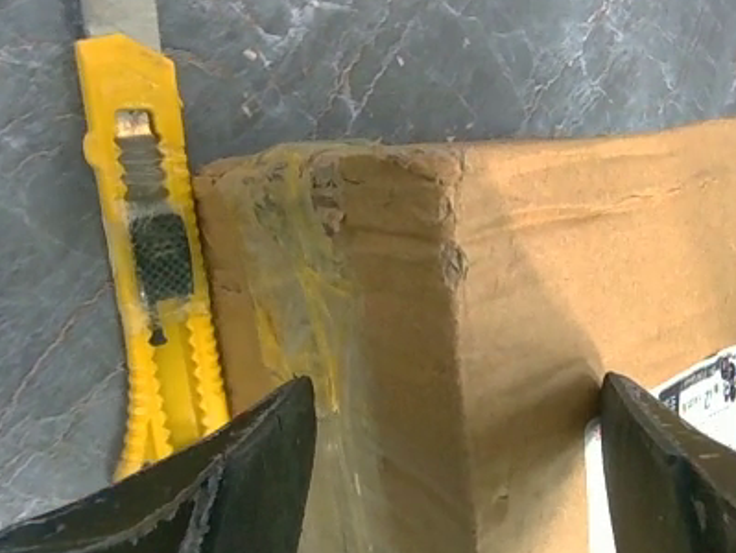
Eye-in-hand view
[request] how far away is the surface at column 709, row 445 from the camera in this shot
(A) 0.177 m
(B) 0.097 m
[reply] (B) 0.097 m
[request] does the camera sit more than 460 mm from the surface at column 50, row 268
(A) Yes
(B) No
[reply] (B) No
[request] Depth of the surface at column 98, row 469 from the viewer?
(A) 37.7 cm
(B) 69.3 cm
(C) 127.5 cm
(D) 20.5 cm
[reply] (D) 20.5 cm
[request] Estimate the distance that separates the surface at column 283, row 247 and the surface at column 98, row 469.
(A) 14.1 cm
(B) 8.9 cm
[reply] (B) 8.9 cm
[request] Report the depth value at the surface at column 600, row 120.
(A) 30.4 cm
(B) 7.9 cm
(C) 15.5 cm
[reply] (A) 30.4 cm
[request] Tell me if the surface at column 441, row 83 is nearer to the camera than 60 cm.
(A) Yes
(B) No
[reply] (A) Yes
